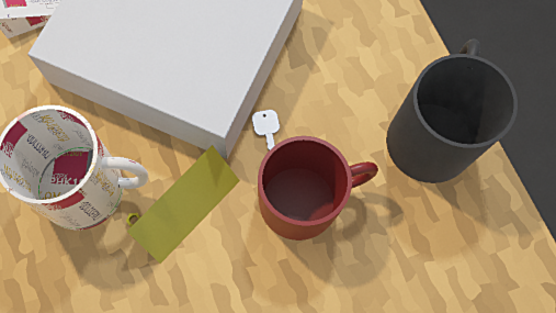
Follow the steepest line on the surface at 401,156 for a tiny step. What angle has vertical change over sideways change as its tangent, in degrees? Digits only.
90

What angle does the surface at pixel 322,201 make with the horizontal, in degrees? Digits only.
0

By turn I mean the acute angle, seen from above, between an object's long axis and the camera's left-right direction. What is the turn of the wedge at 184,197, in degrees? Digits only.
48

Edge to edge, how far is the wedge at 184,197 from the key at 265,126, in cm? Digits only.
3.8

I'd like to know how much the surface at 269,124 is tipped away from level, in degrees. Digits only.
0

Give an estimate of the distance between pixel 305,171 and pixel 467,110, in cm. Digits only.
16.2

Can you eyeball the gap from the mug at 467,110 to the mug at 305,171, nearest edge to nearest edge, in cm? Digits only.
3.2

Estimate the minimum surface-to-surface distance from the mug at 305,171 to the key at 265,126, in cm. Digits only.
1.3

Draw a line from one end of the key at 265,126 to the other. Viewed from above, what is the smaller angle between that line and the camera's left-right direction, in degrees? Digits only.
78

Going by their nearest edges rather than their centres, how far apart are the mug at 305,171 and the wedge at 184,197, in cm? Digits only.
2.2

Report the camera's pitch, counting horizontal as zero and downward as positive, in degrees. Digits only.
70

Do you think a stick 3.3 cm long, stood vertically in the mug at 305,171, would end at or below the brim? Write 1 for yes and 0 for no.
1

